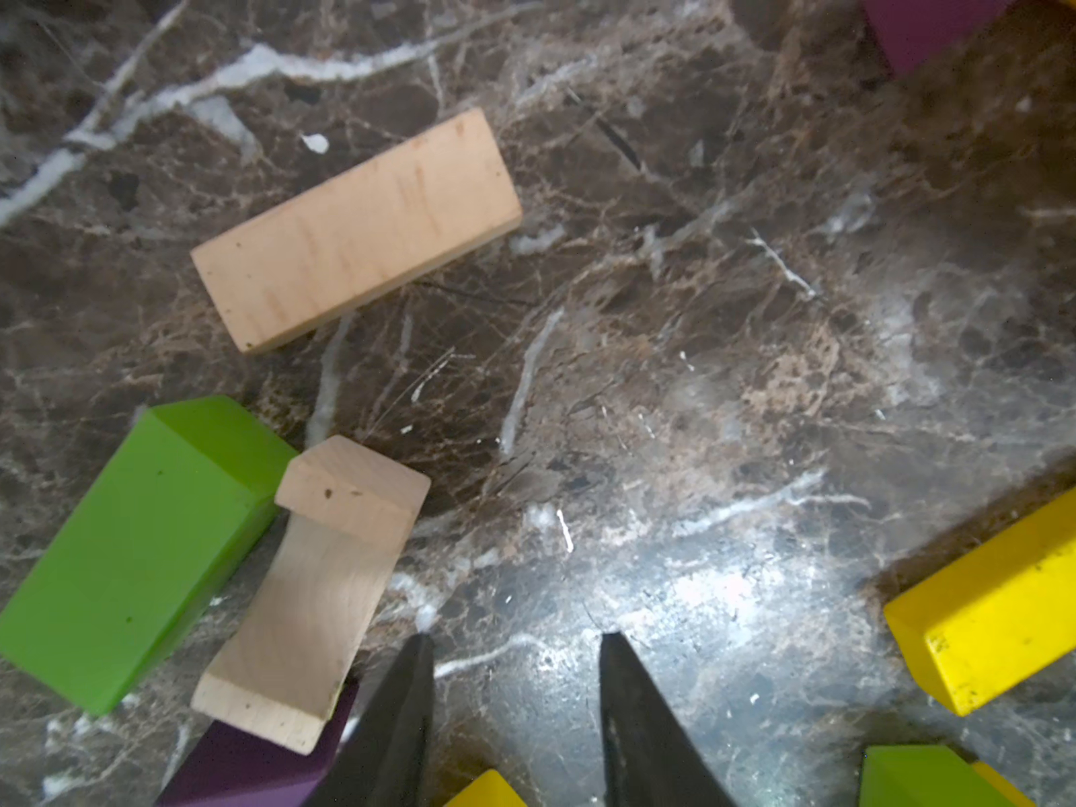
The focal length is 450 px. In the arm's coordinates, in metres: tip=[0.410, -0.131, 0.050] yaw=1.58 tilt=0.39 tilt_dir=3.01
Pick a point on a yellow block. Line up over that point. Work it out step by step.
Yellow block: at (1016, 578)
Spot straight below the gripper: (508, 573)
Offset right in the image ~ 0.142 m
Offset up in the image ~ 0.001 m
Image right, in the arm's axes = (cos(yaw), sin(yaw)) = (cos(1.58), sin(1.58)) = (-0.009, 1.000)
Image up, in the arm's axes = (-sin(yaw), cos(yaw)) = (-1.000, -0.009)
Move = offset right * image right + offset up * image up = 0.142 * (-0.009, 1.000) + 0.001 * (-1.000, -0.009) = (-0.002, 0.142) m
New position = tip + move = (0.410, -0.131) + (-0.002, 0.142) = (0.408, 0.011) m
Length of the move = sqrt((-0.002)**2 + 0.142**2) = 0.142 m
Lined up already (within 0.02 m)? 0.142 >= 0.02, so no
